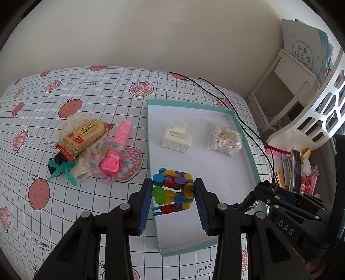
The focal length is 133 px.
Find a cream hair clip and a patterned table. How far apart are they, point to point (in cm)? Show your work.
Cream hair clip: pixel (176, 139), depth ≈ 23.3 cm
Patterned table: pixel (94, 199), depth ≈ 17.9 cm
Difference across the image ≈ 16.9 cm
Depth difference = 23.3 - 17.9 = 5.4 cm
Distance = sqrt(difference across the image^2 + depth difference^2) = sqrt(16.9^2 + 5.4^2) = 17.7 cm
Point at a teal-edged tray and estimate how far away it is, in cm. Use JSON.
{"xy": [248, 146], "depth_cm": 27.8}
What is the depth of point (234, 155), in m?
0.29
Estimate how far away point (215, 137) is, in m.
0.27
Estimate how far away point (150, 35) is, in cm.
33.3
